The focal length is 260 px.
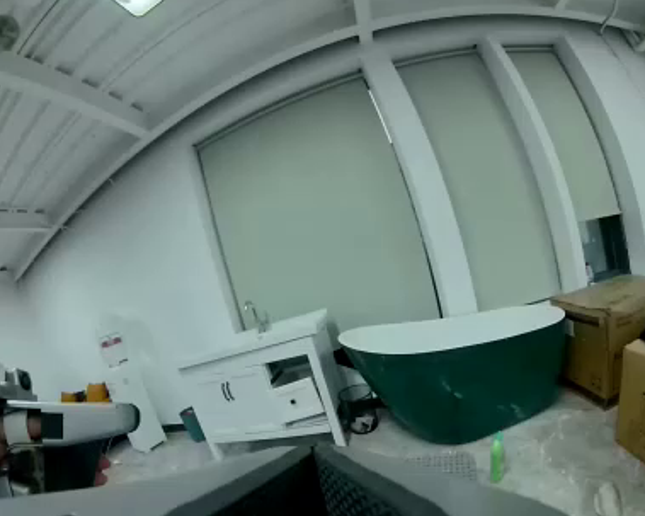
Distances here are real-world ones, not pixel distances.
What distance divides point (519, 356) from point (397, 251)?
1.069m

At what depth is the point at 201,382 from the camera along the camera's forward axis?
4.619 ft

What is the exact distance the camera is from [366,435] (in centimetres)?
133.5

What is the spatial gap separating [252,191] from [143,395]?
2170mm

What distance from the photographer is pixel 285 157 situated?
2.035 meters

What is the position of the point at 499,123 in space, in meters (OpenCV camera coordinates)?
(1.326, -1.082, 1.728)

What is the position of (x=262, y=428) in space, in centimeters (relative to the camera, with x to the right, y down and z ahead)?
(-37.0, 103.3, 132.6)

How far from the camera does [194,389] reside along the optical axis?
1.415 metres

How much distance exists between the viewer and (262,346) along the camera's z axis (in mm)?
1348

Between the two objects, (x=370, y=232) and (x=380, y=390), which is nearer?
(x=380, y=390)

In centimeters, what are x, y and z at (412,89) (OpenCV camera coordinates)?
(69.3, -134.1, 188.2)

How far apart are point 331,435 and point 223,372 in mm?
827

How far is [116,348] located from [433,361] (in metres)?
2.604

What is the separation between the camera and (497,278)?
1.653m

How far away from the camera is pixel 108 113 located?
5.064ft

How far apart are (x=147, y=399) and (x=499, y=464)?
9.215 ft

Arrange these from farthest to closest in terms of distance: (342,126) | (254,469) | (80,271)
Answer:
(80,271) > (342,126) > (254,469)

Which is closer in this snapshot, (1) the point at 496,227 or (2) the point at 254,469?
(2) the point at 254,469

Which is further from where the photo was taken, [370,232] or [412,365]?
[370,232]

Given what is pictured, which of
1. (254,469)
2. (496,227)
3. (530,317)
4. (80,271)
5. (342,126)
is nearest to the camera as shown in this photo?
(254,469)

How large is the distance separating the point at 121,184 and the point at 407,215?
8.805ft

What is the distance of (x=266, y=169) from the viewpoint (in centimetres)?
206.0

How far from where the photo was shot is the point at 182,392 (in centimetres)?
195.5
